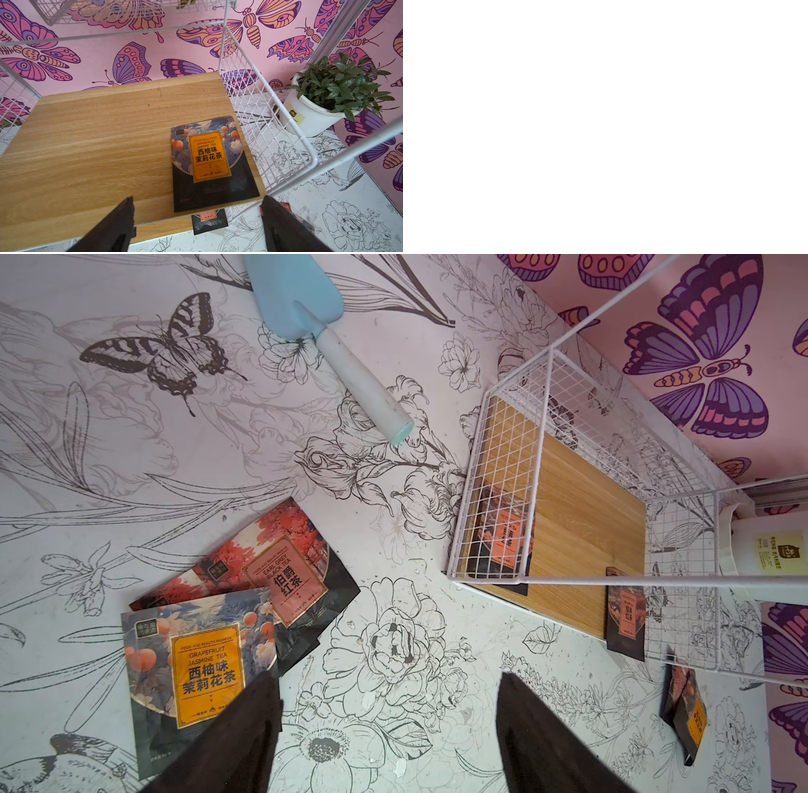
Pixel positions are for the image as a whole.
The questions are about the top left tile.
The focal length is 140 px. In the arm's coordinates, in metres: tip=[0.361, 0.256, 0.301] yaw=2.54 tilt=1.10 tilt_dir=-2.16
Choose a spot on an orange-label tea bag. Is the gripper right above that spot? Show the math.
Orange-label tea bag: pixel (208, 157)
Spot straight below the gripper: (200, 212)
Offset right in the image ≈ 0.010 m
Offset up in the image ≈ 0.048 m
Image right, in the arm's axes = (cos(yaw), sin(yaw)) = (cos(2.54), sin(2.54)) = (-0.824, 0.566)
Image up, in the arm's axes = (-sin(yaw), cos(yaw)) = (-0.566, -0.824)
Move = offset right × image right + offset up × image up = 0.010 × (-0.824, 0.566) + 0.048 × (-0.566, -0.824) = (-0.035, -0.034) m
New position = tip + move = (0.361, 0.256) + (-0.035, -0.034) = (0.326, 0.222) m
Length of the move = √((-0.035)² + (-0.034)²) = 0.049 m
Lined up (within 0.02 m)? 0.049 ≥ 0.02, so no
